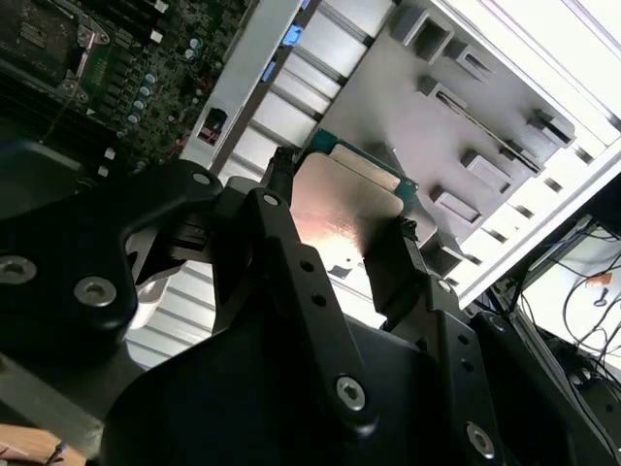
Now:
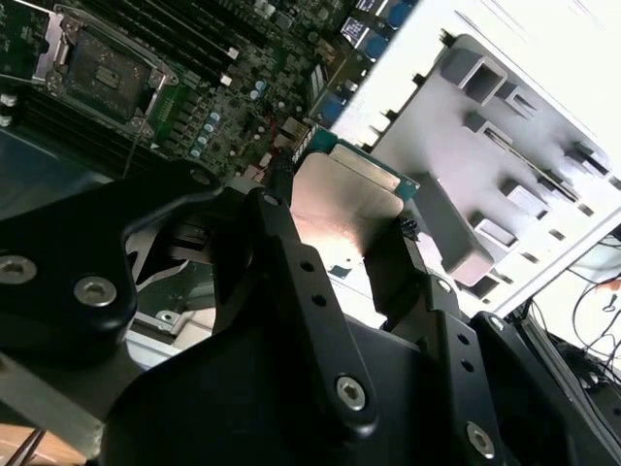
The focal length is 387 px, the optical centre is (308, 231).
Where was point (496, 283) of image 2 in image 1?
[458, 261]
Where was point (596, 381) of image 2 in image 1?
[588, 376]
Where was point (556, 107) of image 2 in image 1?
[514, 70]
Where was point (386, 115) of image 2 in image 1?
[337, 80]
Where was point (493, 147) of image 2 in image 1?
[449, 113]
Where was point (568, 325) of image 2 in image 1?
[558, 320]
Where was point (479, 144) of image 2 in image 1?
[435, 110]
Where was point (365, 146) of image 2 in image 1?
[316, 114]
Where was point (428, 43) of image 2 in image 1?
[374, 0]
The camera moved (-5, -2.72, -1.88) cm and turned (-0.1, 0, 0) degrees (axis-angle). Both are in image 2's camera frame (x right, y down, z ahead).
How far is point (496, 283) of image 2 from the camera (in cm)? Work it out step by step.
Match in image 1: (458, 261)
Lens distortion: small
Corrected for the turn = (458, 261) rotated by (0.1, 0, 0) degrees = (458, 260)
Disparity in x = 458 - 496 = -38 px
Pixels from centre = 458 - 308 = 150 px
Depth = (focal length · move right - pixels from centre · move ahead) / disparity = (387 · (-5) - 150 · (-1.88)) / (-38) = (-1935 - (-282)) / (-38) = -1653 / (-38) = 43.5 cm
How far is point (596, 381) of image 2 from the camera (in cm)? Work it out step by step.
Match in image 1: (588, 376)
Lens distortion: small
Corrected for the turn = (588, 376) rotated by (0.1, 0, 0) degrees = (588, 375)
Disparity in x = 588 - 596 = -8 px, too small to triangulate
Depth by eye ≈ 181.0 cm
